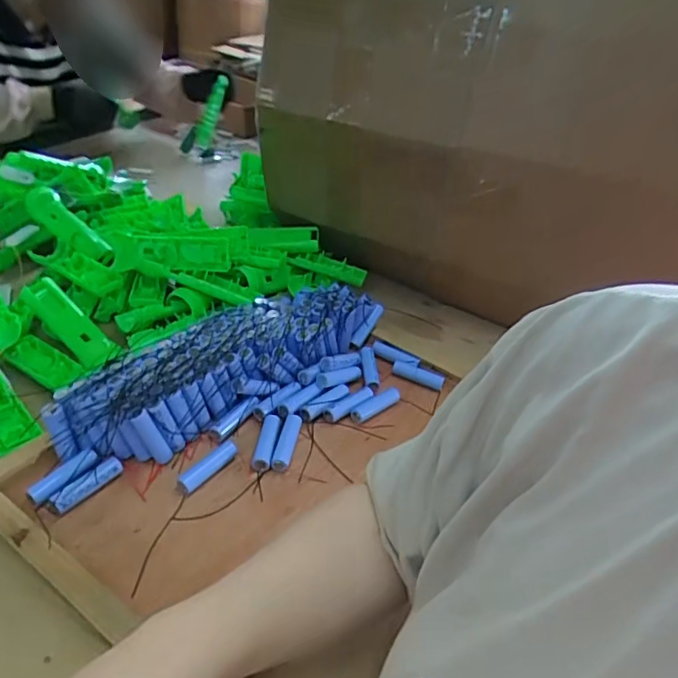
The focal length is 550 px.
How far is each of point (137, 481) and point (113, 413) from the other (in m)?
0.073

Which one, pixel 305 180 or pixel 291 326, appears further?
pixel 305 180

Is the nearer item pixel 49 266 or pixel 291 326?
pixel 291 326

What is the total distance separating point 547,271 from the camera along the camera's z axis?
2.551 ft

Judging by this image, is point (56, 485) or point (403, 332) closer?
point (56, 485)

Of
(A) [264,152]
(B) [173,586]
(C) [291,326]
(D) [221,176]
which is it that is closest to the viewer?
(B) [173,586]

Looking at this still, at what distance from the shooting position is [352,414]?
2.040 feet

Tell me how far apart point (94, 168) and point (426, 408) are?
70.7cm

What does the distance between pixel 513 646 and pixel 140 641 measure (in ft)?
0.642

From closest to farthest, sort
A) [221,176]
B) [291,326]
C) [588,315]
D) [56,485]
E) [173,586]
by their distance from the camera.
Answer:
1. [588,315]
2. [173,586]
3. [56,485]
4. [291,326]
5. [221,176]

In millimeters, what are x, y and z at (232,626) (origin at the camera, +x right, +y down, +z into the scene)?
(-61, 163, 314)

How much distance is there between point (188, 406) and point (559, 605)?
41.4 centimetres

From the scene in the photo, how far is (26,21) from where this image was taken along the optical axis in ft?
3.769

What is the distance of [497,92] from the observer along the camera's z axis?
0.631 meters

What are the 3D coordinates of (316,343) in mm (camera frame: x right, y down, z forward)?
(-26, 5, 647)

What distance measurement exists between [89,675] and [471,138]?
2.139 feet

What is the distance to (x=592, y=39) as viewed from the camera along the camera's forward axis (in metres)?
0.674

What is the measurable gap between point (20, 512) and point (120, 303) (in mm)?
314

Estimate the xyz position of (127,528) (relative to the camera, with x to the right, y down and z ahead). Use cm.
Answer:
(-18.9, 16.9, 49.2)

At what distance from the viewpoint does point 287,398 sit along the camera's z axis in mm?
614

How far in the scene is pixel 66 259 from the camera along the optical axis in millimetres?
763

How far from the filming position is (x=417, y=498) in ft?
1.131

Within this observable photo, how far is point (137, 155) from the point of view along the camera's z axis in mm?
1274
